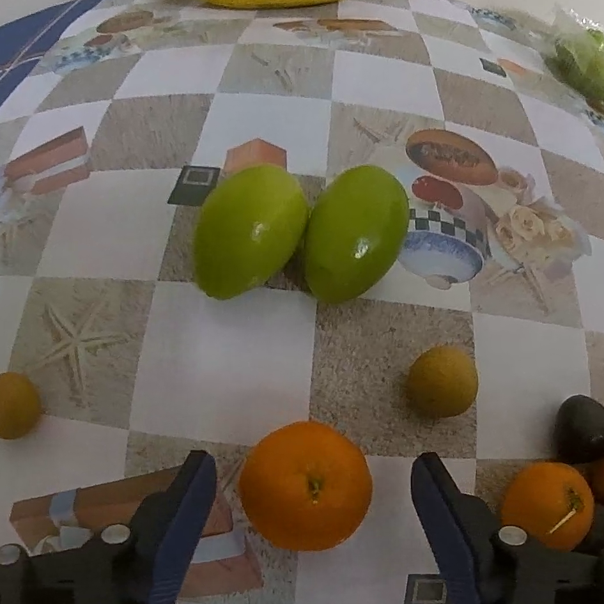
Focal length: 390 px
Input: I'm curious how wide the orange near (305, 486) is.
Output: ~1.5 in
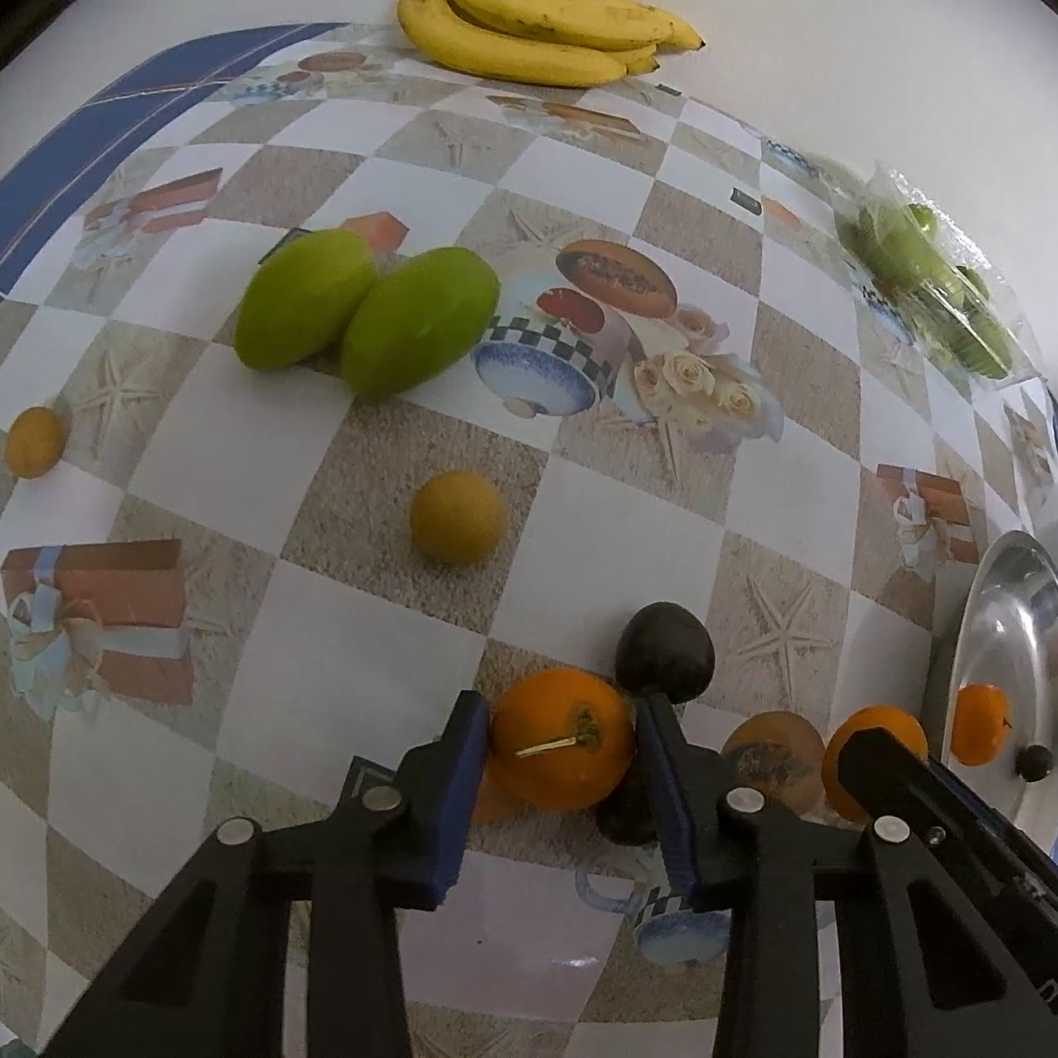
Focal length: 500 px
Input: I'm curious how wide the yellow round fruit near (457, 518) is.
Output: ~1.0 in
